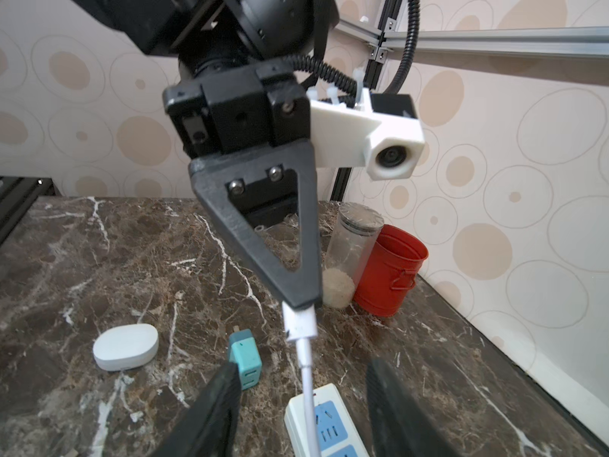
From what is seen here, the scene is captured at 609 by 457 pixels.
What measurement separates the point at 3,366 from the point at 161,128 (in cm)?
46.9

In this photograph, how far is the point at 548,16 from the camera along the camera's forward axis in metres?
0.400

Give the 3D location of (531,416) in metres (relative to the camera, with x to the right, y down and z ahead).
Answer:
(0.307, 0.237, 0.348)

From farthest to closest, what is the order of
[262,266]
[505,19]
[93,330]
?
[505,19], [93,330], [262,266]

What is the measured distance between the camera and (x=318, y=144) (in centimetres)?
16.0

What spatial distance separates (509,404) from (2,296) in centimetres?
67.4

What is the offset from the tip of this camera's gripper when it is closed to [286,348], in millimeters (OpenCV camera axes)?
(-25, 101, 251)

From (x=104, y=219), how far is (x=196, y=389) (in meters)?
0.367

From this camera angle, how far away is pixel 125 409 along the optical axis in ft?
0.817

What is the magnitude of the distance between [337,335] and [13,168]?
0.698 metres

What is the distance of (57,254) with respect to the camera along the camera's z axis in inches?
15.09

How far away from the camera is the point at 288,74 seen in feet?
0.406

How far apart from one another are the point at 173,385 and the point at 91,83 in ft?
1.789

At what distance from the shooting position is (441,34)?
50.9 centimetres

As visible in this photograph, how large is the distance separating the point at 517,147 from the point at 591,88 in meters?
0.106

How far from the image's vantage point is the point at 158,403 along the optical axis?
260 mm

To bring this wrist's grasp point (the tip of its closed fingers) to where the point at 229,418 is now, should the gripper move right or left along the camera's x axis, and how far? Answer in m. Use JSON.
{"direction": "left", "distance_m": 0.025}

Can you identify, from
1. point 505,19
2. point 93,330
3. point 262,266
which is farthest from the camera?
point 505,19

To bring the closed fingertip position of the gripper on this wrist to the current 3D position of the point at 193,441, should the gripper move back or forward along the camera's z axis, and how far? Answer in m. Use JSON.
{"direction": "back", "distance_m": 0.035}

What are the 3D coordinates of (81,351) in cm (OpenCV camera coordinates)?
(-24.8, 12.8, 28.3)

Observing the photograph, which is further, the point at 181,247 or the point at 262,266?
the point at 181,247

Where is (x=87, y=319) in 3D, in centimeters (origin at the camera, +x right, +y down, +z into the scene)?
(-26.8, 10.5, 31.3)

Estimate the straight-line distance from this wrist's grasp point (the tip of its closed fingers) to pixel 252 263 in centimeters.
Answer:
5.0

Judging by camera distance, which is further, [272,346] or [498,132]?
[498,132]

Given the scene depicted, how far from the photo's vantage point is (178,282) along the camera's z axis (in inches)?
15.48

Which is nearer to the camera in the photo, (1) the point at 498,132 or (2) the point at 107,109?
(1) the point at 498,132

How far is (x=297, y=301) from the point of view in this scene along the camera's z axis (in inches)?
4.41
